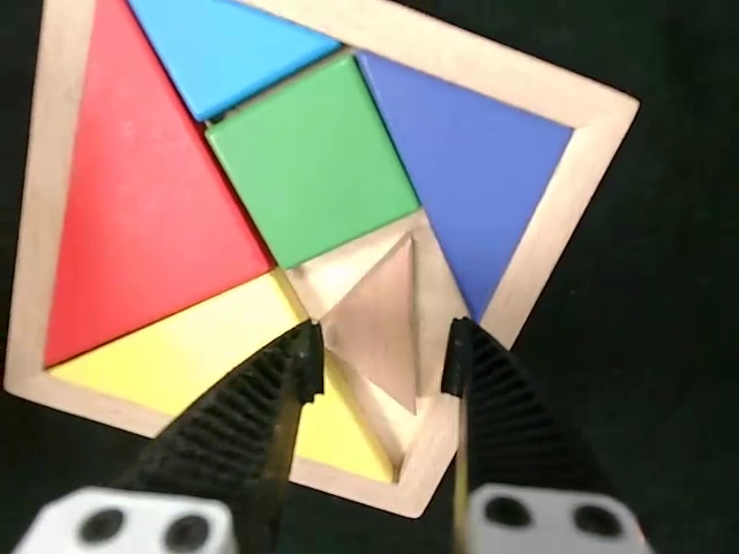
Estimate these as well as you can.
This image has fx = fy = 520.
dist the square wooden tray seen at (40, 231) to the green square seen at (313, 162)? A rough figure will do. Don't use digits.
Three inches.
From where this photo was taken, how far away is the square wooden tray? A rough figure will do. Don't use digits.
Five inches.
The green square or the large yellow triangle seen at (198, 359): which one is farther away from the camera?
The large yellow triangle.
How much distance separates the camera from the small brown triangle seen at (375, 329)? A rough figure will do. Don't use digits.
Five inches.
